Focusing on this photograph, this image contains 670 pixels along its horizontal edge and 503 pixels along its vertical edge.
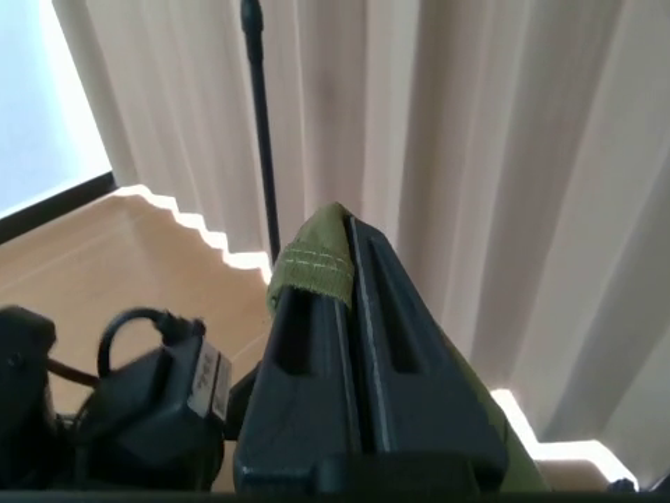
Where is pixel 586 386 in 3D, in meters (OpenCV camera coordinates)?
(0.483, 0.259, 0.894)

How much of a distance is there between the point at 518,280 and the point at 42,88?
1.590 metres

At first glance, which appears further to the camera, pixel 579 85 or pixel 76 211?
pixel 76 211

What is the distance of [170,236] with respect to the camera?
1542mm

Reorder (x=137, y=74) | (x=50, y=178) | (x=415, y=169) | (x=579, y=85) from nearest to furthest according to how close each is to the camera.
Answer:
1. (x=579, y=85)
2. (x=415, y=169)
3. (x=137, y=74)
4. (x=50, y=178)

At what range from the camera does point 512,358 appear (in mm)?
951

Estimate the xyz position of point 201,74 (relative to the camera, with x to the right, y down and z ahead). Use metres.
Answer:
(-0.297, -0.393, 0.993)

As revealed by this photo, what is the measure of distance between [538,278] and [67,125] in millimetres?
1622

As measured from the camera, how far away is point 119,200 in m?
1.736

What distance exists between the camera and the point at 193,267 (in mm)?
1416

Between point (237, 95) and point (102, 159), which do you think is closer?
point (237, 95)

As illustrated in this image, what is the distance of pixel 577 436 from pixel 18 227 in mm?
1878

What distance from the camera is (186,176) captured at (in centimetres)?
137.1

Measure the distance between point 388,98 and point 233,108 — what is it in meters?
0.401

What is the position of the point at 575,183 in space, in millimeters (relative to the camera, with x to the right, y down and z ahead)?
(346, -98, 673)

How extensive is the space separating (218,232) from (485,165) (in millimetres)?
933

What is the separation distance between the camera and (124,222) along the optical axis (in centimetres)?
163.0

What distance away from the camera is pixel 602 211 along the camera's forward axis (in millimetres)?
687

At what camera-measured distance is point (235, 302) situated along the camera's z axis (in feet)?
4.235

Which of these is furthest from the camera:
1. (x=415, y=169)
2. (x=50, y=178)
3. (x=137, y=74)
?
(x=50, y=178)

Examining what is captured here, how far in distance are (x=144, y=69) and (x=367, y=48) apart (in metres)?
0.684

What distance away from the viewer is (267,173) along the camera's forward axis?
1030mm

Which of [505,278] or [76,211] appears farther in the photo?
[76,211]
